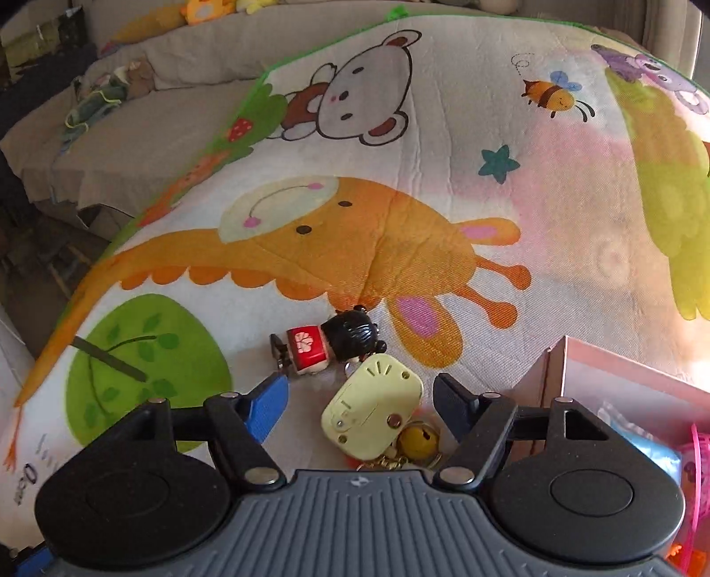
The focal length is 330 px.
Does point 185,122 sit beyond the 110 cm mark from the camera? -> Nope
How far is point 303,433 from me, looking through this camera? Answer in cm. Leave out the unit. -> 18
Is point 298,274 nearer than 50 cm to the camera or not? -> Yep
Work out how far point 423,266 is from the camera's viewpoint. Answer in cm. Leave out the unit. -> 26
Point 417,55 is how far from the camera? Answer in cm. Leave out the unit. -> 36
